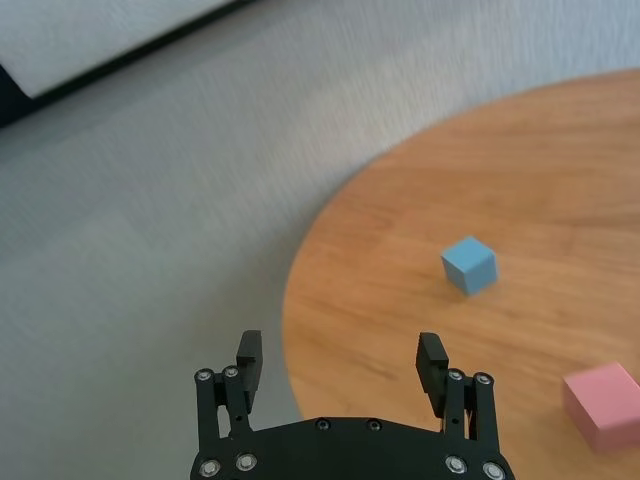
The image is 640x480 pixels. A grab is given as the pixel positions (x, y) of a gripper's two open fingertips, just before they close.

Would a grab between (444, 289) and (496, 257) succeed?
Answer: Yes

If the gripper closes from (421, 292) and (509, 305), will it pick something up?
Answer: No

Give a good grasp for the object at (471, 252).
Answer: [[436, 290], [508, 260]]

